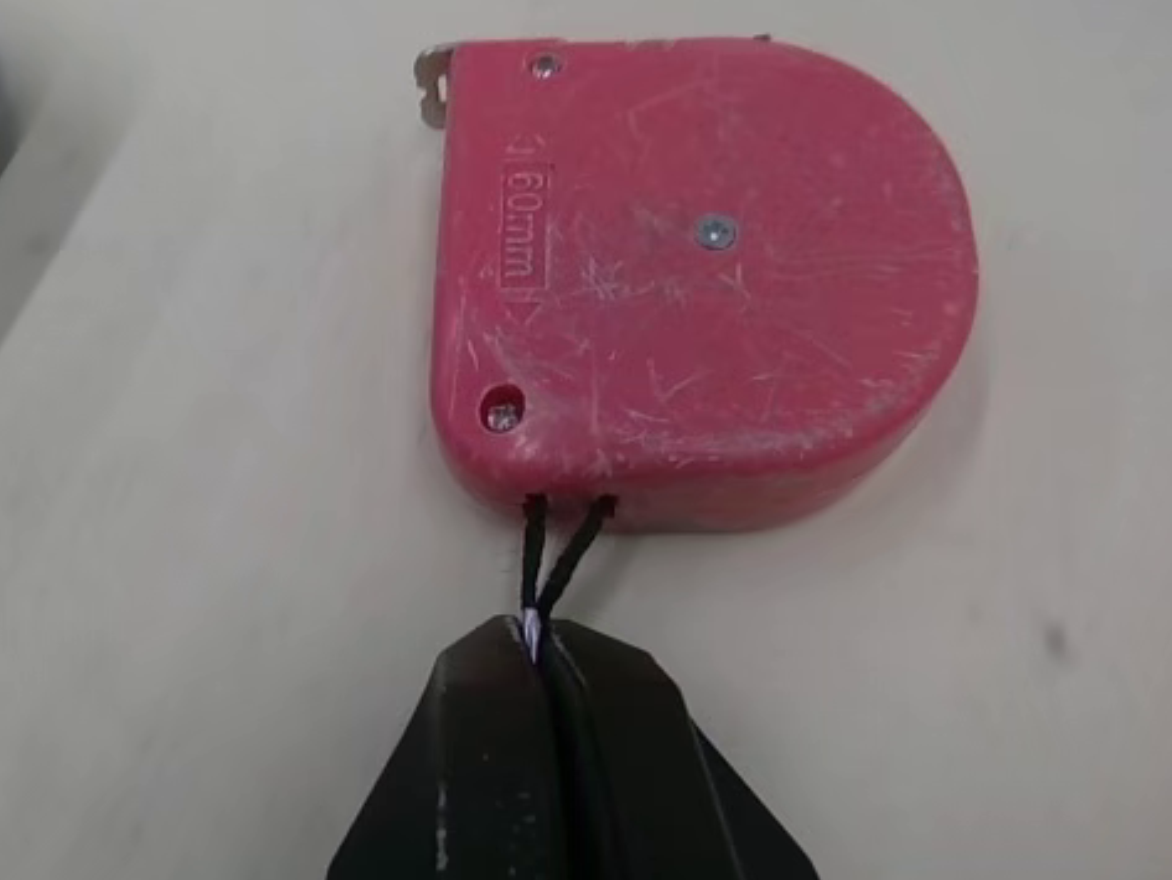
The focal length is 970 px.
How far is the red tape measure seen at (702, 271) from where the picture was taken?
It's roughly 0.099 m from the lens.
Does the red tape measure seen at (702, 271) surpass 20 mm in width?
Yes.
